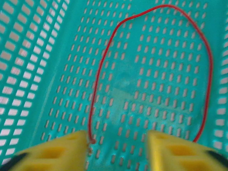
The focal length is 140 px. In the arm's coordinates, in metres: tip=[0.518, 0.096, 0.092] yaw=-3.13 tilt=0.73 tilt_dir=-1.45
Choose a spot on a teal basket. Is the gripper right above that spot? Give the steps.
Teal basket: at (36, 53)
Spot straight below the gripper: (122, 132)
Gap right in the picture ≈ -0.096 m
Gap up in the picture ≈ 0.089 m
Picture right, in the arm's axes = (cos(yaw), sin(yaw)) = (cos(-3.13), sin(-3.13)) = (-1.000, -0.012)
Picture up, in the arm's axes = (-sin(yaw), cos(yaw)) = (0.012, -1.000)
Move = gap right · picture right + gap up · picture up = -0.096 · (-1.000, -0.012) + 0.089 · (0.012, -1.000) = (0.097, -0.088) m
Target = tip + move = (0.518, 0.096) + (0.097, -0.088) = (0.615, 0.008) m
Distance to move = √(0.097² + (-0.088)²) = 0.131 m
Lined up (within 0.02 m)? 0.131 ≥ 0.02, so no
